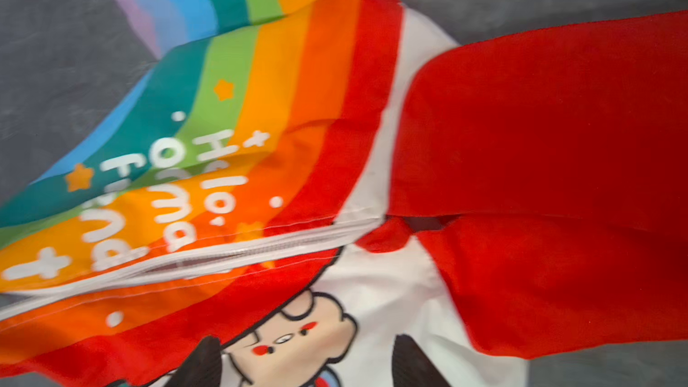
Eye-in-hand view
Prompt: If the end effector should aim straight at the red hood located at x=573, y=127, what in-plane move is needed?
Response: 0.159 m right; 0.032 m up

Prompt: how far is the red hood located at x=573, y=127 in front of gripper along the direction its pointing
Response: 0.109 m

